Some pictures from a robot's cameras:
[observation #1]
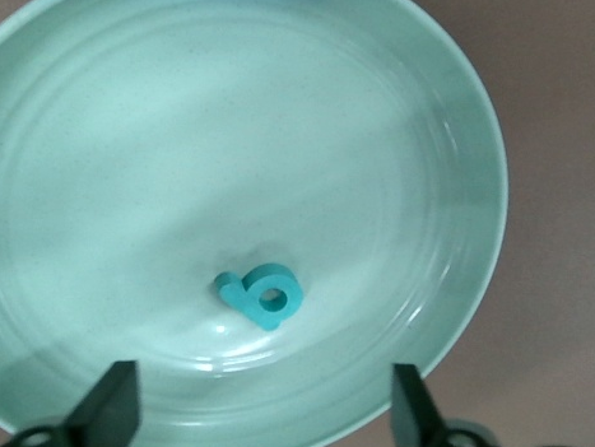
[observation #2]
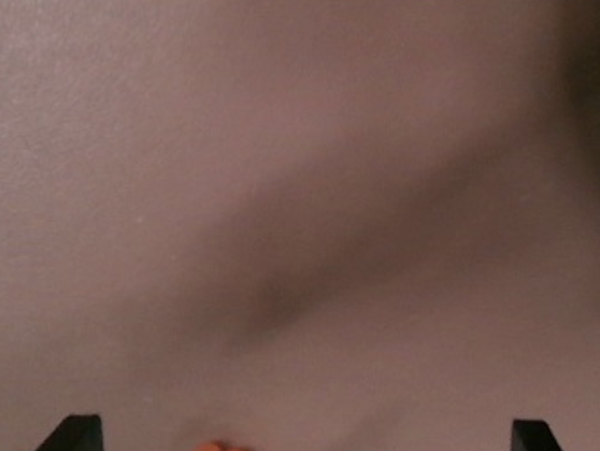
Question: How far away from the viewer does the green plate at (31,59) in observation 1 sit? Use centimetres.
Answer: 13.2

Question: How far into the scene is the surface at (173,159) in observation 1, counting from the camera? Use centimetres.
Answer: 16.6

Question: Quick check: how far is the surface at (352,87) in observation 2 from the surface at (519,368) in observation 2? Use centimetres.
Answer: 10.1

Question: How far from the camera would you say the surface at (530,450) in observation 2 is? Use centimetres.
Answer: 13.2

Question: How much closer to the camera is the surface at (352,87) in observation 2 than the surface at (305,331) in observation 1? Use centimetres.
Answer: 2.9

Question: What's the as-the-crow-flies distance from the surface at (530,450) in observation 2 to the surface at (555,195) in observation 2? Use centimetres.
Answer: 8.5

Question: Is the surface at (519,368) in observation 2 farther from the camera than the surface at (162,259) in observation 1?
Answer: Yep

